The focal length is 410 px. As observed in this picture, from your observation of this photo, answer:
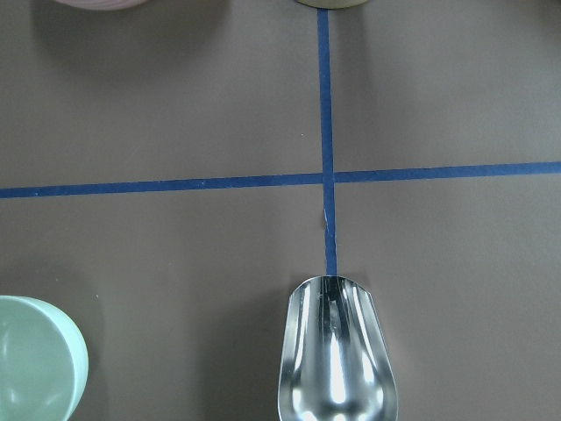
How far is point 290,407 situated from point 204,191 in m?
0.212

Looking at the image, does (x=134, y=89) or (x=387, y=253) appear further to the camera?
(x=134, y=89)

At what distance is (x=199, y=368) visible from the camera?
391 mm

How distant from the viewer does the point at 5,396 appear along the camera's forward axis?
38.7 centimetres

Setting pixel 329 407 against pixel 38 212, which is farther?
pixel 38 212

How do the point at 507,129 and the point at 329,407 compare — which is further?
the point at 507,129

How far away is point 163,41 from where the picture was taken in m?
0.409

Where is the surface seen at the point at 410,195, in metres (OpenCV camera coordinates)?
(0.121, -0.013, 0.379)

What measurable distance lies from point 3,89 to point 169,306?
28.9 cm

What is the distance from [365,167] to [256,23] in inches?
7.04

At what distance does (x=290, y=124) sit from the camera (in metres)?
0.393

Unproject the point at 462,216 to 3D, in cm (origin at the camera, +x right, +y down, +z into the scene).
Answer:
(16.7, 0.6, 37.4)

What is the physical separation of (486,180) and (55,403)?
1.506ft

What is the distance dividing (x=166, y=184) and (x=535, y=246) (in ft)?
1.147

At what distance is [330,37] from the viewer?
0.392 m

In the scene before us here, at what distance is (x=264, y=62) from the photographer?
0.398 metres

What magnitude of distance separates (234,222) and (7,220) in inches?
9.40

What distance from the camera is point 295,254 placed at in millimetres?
387

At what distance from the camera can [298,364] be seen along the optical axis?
0.357m

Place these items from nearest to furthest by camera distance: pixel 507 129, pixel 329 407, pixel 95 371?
pixel 329 407 < pixel 507 129 < pixel 95 371

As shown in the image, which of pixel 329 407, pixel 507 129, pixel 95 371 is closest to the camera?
pixel 329 407

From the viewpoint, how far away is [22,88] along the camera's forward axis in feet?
1.386

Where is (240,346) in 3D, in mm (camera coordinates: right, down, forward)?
(-39, 131, 388)
